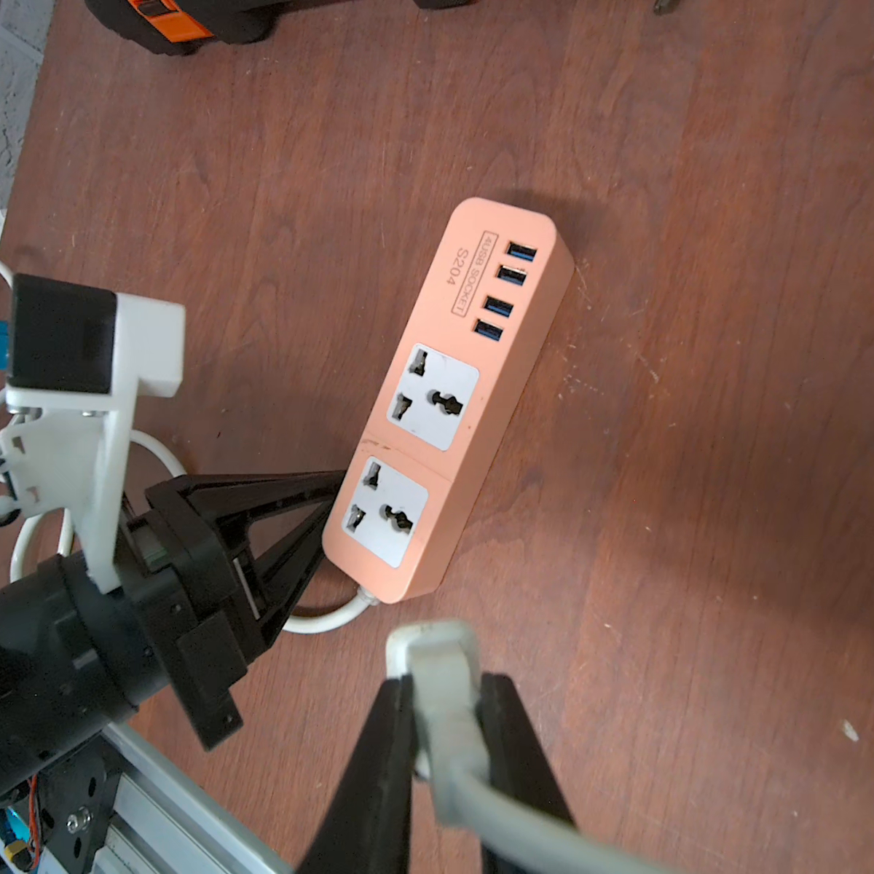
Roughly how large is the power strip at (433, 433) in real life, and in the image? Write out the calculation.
Actual size ~ 15.8 cm
Opposite edges: (368, 591), (527, 210)
Size in pixels = sqrt((527 - 368)**2 + (591 - 210)**2) = 413 px
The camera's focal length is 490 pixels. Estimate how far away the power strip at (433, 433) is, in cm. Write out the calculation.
Distance = focal length * actual size / size in pixels = 490 * 15.8 / 413 = 18.7 cm
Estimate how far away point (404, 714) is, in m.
0.082
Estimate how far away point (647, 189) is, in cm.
20.6
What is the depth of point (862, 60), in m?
0.175
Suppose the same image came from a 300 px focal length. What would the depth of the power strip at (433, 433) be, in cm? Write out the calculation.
Distance = focal length * actual size / size in pixels = 300 * 15.8 / 413 = 11.5 cm
